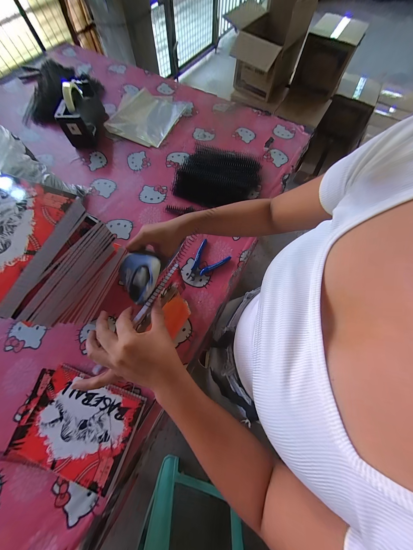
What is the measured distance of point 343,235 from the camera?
171 millimetres

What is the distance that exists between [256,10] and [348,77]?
898mm

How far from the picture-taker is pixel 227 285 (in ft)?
1.49

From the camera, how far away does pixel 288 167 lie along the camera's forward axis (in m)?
0.61

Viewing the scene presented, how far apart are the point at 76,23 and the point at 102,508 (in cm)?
266.7

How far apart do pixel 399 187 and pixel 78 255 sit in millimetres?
418

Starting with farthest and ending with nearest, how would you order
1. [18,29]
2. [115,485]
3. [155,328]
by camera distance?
[18,29] > [115,485] > [155,328]

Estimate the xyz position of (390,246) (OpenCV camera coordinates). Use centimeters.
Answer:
(14.2, -2.2, 14.1)

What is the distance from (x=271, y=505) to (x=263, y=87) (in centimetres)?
214.3

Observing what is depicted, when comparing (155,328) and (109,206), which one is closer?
(155,328)

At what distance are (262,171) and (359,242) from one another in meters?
0.53

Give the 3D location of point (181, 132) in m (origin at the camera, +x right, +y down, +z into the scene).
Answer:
(-0.087, -0.505, 0.648)

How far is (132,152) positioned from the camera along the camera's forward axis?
61.5 centimetres

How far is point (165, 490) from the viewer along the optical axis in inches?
33.75

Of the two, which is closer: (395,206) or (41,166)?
(395,206)

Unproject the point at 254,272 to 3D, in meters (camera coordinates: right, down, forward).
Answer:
(0.366, -0.020, 1.393)

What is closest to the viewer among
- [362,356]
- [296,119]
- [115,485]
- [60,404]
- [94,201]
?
[362,356]

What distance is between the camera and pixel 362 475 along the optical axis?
10.6 centimetres

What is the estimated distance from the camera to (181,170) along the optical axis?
1.724ft

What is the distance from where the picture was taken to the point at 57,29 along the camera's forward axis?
48.27 inches

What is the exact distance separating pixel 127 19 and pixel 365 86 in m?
2.05

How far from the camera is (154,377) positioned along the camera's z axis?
22.8 centimetres

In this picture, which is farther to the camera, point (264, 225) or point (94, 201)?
point (94, 201)
